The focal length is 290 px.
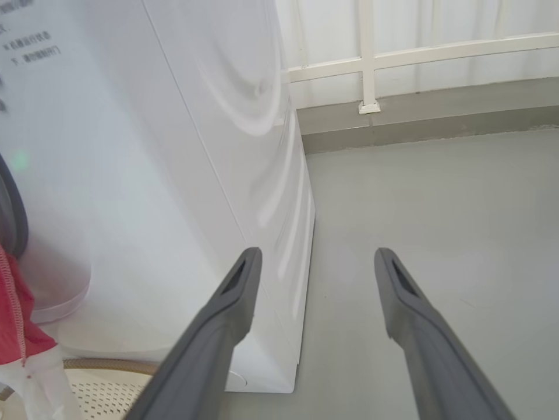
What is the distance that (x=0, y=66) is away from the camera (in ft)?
0.481

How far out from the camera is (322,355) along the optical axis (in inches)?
17.74

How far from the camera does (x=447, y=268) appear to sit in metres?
0.506

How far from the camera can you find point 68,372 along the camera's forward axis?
0.403 metres

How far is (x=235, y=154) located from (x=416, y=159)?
691 millimetres

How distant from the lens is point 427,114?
85.6cm

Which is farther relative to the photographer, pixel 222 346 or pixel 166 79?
pixel 166 79

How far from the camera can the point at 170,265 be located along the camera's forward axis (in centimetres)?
23.3

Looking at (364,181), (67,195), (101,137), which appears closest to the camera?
(101,137)

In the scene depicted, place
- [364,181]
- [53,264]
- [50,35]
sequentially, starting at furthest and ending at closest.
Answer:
[364,181] → [53,264] → [50,35]

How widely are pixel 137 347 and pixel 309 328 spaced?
266 millimetres

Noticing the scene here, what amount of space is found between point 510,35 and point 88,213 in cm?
116.1

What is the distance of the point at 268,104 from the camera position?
14.91 inches

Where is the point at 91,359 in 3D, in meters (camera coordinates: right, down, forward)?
(-0.249, 0.199, 0.396)

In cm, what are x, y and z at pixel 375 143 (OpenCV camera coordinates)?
(31.4, -21.5, 90.1)

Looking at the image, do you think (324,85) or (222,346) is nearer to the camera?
(222,346)

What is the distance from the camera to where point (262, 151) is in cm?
34.6

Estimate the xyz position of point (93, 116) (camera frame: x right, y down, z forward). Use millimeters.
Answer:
(-97, -49, 157)

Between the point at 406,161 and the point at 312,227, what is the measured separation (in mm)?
377

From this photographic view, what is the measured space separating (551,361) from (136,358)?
56.2cm

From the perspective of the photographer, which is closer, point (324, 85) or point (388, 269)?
point (388, 269)

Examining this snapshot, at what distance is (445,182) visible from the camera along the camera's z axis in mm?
689

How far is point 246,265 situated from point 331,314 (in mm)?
454
